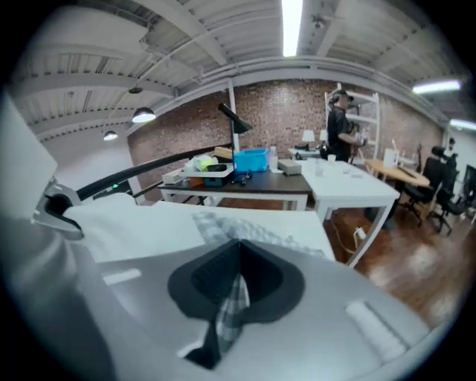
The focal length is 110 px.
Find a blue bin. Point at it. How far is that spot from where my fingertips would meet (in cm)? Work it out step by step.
Where the fingertips would meet: at (232, 238), depth ≈ 10.7 cm
Blue bin: at (249, 160), depth ≈ 92.3 cm
Ahead = object depth - fingertip depth = 92.3 - 10.7 = 81.6 cm
Right of the fingertips ≈ 9.5 cm
Down from the fingertips ≈ -26.4 cm
Straight-line distance = sqrt(ahead^2 + right^2 + down^2) = sqrt(81.6^2 + 9.5^2 + (-26.4)^2) = 86.3 cm
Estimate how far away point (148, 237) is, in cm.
32.8
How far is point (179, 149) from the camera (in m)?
3.41
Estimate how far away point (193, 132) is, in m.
3.05
